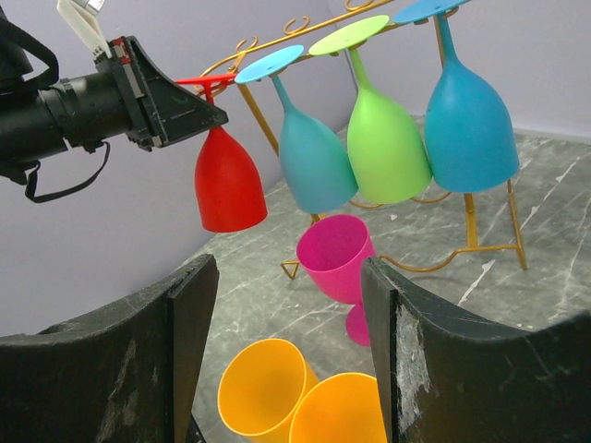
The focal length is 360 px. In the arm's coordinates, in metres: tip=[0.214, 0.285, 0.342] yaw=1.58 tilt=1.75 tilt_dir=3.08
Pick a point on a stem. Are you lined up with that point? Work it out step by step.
Stem: at (444, 27)
Going straight down, the gripper lands: below the picture
Error right in the picture ≈ 0.123 m
Error up in the picture ≈ 0.212 m
Picture right, in the arm's axes = (cos(yaw), sin(yaw)) = (cos(1.58), sin(1.58)) = (-0.009, 1.000)
Picture up, in the arm's axes = (-sin(yaw), cos(yaw)) = (-1.000, -0.009)
Move = error right · picture right + error up · picture up = 0.123 · (-0.009, 1.000) + 0.212 · (-1.000, -0.009) = (-0.213, 0.121) m
Target = tip + move = (0.214, 0.285) + (-0.213, 0.121) = (0.001, 0.406) m
Distance to move = √((-0.213)² + 0.121²) = 0.245 m
Lined up (within 0.02 m)? 0.245 ≥ 0.02, so no
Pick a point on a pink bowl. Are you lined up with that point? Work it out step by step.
Pink bowl: at (335, 245)
Going straight down, the gripper lands: below the picture
Error right in the picture ≈ -0.037 m
Error up in the picture ≈ 0.211 m
Picture right, in the arm's axes = (cos(yaw), sin(yaw)) = (cos(1.58), sin(1.58)) = (-0.009, 1.000)
Picture up, in the arm's axes = (-sin(yaw), cos(yaw)) = (-1.000, -0.009)
Move = error right · picture right + error up · picture up = -0.037 · (-0.009, 1.000) + 0.211 · (-1.000, -0.009) = (-0.211, -0.039) m
Target = tip + move = (0.214, 0.285) + (-0.211, -0.039) = (0.003, 0.246) m
Distance to move = √((-0.211)² + (-0.039)²) = 0.215 m
Lined up (within 0.02 m)? 0.215 ≥ 0.02, so no
